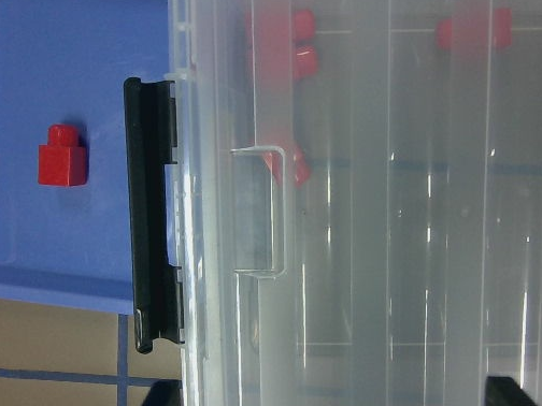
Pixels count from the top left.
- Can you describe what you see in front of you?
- A clear plastic container with a black latch on its side fills most of the view, and several red pieces can be seen through it. To its left, a single red block sits on a blue surface. Below that, at the lower left, there are tan tiles with blue lines between them.
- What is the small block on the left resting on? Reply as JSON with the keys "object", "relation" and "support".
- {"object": "small block", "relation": "on", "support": "blue surface"}
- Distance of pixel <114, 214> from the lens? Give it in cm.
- 50.3 centimetres
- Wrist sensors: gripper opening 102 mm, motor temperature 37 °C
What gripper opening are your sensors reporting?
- 102 mm
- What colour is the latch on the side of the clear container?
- Black
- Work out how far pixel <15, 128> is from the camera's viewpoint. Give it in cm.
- 50.2 centimetres
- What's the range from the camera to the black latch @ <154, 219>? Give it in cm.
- 32.5 centimetres
